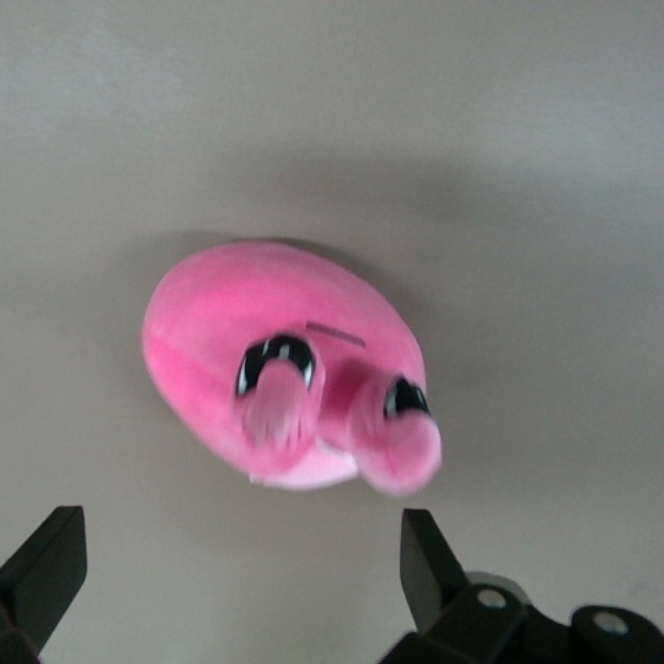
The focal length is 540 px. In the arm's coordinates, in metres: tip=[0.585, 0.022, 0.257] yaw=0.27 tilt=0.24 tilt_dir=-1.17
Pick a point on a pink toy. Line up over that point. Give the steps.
Pink toy: at (289, 365)
Going straight down, the gripper lands at: (248, 385)
Offset right in the image ≈ 0.022 m
Offset up in the image ≈ 0.012 m
Image right, in the arm's axes = (cos(yaw), sin(yaw)) = (cos(0.27), sin(0.27)) = (0.964, 0.267)
Image up, in the arm's axes = (-sin(yaw), cos(yaw)) = (-0.267, 0.964)
Move = offset right × image right + offset up × image up = 0.022 × (0.964, 0.267) + 0.012 × (-0.267, 0.964) = (0.018, 0.017) m
Goal = tip + move = (0.585, 0.022) + (0.018, 0.017) = (0.603, 0.039) m
Length of the move = √(0.018² + 0.017²) = 0.025 m
Already lined up (within 0.02 m)? 0.025 ≥ 0.02, so no
